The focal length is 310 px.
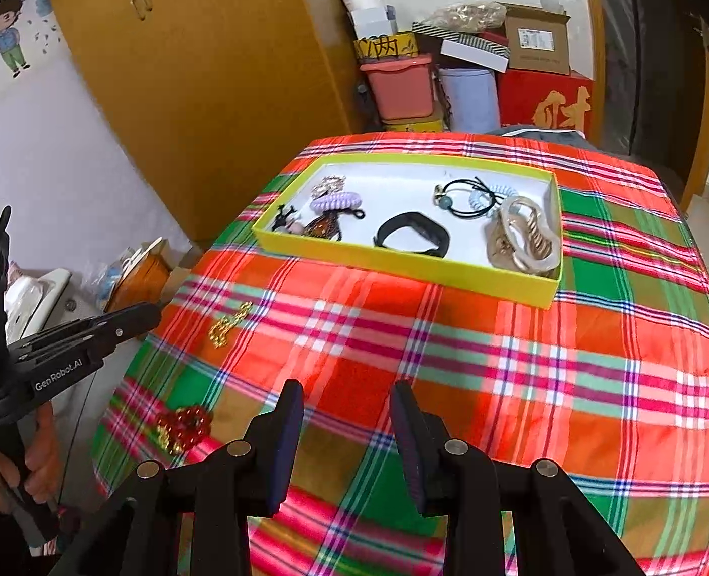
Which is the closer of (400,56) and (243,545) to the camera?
(243,545)

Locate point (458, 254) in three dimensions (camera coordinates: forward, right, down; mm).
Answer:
(249, 87, -29)

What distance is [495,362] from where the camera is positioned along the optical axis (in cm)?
18.3

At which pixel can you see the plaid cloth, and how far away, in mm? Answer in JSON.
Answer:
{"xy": [496, 376], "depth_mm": 177}

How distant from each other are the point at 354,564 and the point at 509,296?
205mm

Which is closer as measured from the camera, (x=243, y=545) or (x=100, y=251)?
(x=243, y=545)

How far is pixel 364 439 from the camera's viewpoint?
0.570 feet

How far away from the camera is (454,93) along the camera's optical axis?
834mm

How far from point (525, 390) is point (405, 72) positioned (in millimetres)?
938

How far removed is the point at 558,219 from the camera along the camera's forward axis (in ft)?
0.688

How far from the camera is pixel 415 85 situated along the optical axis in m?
0.800

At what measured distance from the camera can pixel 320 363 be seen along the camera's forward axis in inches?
8.52

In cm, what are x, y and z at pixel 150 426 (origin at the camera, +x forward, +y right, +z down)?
(21.1, -18.2, 12.1)

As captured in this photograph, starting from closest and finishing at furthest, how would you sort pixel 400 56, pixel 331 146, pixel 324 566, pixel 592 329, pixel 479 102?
pixel 324 566 < pixel 592 329 < pixel 331 146 < pixel 400 56 < pixel 479 102

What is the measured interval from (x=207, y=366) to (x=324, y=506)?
15.6cm

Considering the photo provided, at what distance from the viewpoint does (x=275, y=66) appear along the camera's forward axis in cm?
60.5

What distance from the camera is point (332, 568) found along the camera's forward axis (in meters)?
0.121

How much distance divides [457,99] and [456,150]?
68.9 cm
